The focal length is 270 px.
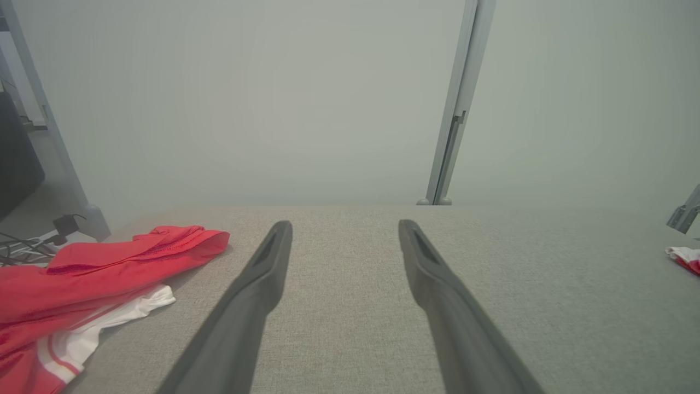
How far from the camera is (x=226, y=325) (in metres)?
0.062

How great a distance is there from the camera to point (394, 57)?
0.635 metres

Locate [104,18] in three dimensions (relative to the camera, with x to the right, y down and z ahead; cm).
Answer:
(-51.7, -40.3, 52.4)

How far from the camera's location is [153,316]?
270 millimetres

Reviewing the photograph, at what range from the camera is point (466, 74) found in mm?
678

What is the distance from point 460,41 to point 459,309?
0.752 meters

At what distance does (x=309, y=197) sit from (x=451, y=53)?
523 mm

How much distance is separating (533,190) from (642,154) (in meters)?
0.373

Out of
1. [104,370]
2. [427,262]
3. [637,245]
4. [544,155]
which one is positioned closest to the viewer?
[427,262]

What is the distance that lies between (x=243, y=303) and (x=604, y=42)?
1009mm

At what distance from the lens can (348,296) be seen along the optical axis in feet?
0.982

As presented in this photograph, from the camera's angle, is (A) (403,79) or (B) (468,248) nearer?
(B) (468,248)

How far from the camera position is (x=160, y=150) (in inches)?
26.48

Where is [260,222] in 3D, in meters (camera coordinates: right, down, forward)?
(-0.149, 0.020, 0.442)

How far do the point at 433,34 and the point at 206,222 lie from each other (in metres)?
0.641

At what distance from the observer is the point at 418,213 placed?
492 mm

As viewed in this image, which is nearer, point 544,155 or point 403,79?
point 403,79

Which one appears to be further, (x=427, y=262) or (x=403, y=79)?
(x=403, y=79)

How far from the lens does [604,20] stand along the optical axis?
622 mm

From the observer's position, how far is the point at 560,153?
799 mm

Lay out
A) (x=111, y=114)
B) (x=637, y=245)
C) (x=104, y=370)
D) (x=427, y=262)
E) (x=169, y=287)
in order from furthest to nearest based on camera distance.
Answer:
(x=111, y=114) → (x=637, y=245) → (x=169, y=287) → (x=104, y=370) → (x=427, y=262)

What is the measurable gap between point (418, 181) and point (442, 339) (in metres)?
0.772

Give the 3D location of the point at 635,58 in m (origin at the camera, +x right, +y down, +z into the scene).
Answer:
(0.770, -0.412, 0.671)
